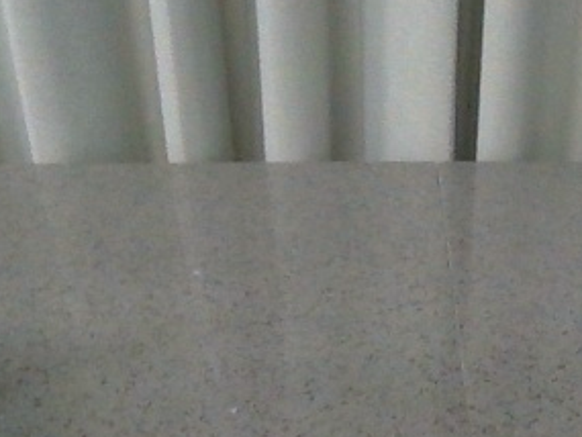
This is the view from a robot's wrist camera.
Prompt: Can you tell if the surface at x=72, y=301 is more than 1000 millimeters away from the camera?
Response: No

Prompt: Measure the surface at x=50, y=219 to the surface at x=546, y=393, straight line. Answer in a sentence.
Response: The distance is about 381 millimeters.

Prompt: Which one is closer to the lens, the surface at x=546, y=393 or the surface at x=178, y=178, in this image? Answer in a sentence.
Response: The surface at x=546, y=393 is the nearer one.

